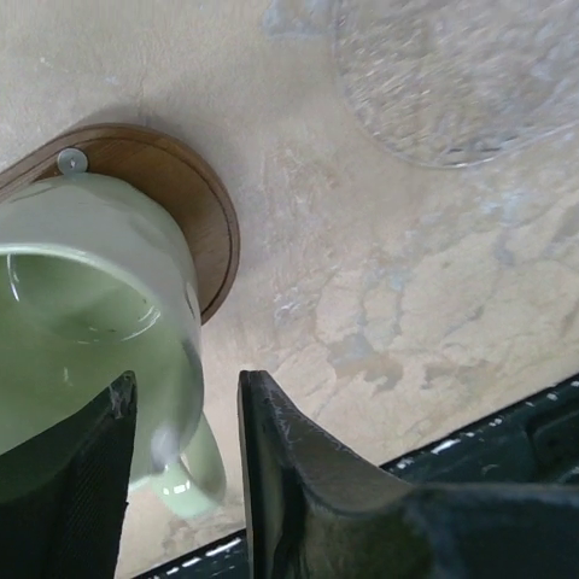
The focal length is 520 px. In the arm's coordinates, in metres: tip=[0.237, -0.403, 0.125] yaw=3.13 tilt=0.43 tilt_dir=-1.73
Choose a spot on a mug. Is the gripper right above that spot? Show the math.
Mug: pixel (50, 306)
Spot straight below the gripper: (198, 381)
Error right in the image ≈ -0.061 m
Error up in the image ≈ -0.010 m (as if seen from straight overhead; perspective puts the point's pixel above the landing spot)
Image right, in the arm's axes = (cos(yaw), sin(yaw)) = (cos(3.13), sin(3.13)) = (-1.000, 0.012)
Image up, in the arm's axes = (-sin(yaw), cos(yaw)) = (-0.012, -1.000)
Move = error right * image right + error up * image up = -0.061 * (-1.000, 0.012) + (-0.010) * (-0.012, -1.000) = (0.061, 0.009) m
Goal = tip + move = (0.237, -0.403) + (0.061, 0.009) = (0.298, -0.394) m
Distance to move = sqrt(0.061^2 + 0.009^2) = 0.062 m
Lined up (within 0.02 m)? 0.062 >= 0.02, so no
